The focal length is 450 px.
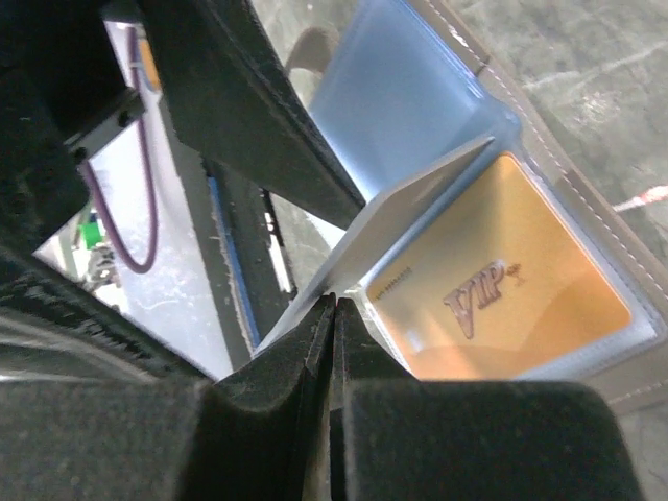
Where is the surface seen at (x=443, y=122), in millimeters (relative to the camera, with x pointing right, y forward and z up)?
(35, 143, 41)

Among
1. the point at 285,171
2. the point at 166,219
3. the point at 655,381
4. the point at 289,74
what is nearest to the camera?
the point at 655,381

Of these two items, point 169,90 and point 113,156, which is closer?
point 169,90

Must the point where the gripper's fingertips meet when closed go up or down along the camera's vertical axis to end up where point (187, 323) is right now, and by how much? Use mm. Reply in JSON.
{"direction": "down", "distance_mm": 50}

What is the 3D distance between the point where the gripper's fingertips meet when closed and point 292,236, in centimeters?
10.6

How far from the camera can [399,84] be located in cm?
15.4

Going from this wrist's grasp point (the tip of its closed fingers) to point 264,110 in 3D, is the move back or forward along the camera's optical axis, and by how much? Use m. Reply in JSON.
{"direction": "back", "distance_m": 0.023}

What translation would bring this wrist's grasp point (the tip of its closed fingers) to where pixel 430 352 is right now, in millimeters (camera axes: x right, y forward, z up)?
(35, 14, -19)

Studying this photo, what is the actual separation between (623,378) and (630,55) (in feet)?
0.273

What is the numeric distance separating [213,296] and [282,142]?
0.244 metres

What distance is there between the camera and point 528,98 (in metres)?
0.127

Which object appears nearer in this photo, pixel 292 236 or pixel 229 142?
pixel 229 142

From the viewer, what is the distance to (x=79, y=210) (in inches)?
5.57

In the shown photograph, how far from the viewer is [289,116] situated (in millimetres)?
126

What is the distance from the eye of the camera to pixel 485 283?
0.137m

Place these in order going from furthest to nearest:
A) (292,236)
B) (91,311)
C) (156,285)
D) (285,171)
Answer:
(156,285) → (292,236) → (285,171) → (91,311)

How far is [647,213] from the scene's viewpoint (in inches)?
4.23

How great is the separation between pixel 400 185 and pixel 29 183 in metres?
0.098

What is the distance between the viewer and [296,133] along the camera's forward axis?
12.8cm

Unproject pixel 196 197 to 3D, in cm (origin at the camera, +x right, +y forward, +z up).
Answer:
(-10.3, 34.5, 4.0)

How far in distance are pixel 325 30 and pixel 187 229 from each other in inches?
9.09

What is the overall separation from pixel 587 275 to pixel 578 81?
0.050 meters

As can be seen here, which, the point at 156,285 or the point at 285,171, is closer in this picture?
the point at 285,171

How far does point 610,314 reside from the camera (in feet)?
0.370

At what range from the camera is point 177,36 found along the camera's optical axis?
124mm

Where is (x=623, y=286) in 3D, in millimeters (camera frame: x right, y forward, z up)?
(75, 114, -9)

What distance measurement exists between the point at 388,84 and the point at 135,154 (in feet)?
1.304
